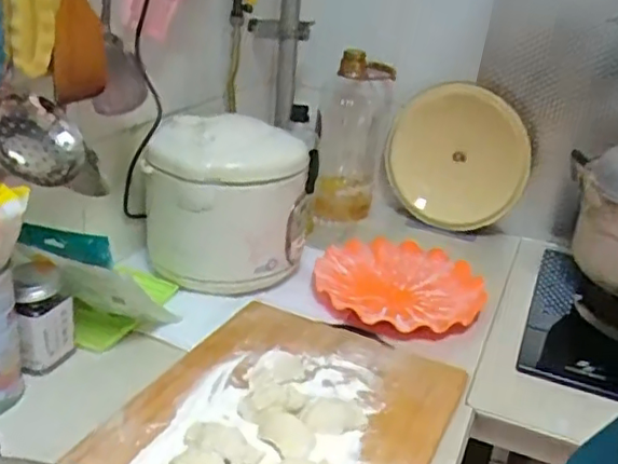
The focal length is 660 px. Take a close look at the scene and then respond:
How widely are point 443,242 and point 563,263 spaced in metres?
0.23

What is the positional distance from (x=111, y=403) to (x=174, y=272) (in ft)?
0.65

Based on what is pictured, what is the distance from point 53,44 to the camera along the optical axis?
27.86 inches

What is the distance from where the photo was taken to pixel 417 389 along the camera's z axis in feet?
2.61

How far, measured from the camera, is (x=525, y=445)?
0.78 m

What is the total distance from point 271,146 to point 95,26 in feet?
0.99

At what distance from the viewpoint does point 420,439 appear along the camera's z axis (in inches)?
27.78

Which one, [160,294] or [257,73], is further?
[257,73]

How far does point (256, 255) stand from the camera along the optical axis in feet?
3.12

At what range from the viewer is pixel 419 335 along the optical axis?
88.3 centimetres

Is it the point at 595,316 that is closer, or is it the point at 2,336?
the point at 2,336

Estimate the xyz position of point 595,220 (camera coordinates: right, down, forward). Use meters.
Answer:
(0.388, -0.015, 0.875)

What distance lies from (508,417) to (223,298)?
1.417 ft

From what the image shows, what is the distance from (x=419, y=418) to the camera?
0.74 metres

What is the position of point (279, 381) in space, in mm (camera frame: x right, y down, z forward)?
(-32, 167, 741)

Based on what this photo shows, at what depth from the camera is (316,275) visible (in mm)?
1012

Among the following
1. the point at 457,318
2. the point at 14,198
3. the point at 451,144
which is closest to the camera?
the point at 14,198

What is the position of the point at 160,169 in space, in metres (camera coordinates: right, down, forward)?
(-0.201, -0.084, 0.906)

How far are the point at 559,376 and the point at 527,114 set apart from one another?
601mm

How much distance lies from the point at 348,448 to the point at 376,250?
46.2cm

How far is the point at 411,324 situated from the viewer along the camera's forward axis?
912 millimetres

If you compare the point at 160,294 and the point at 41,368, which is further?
the point at 160,294

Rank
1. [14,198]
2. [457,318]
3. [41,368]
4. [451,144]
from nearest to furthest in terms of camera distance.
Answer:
[14,198]
[41,368]
[457,318]
[451,144]
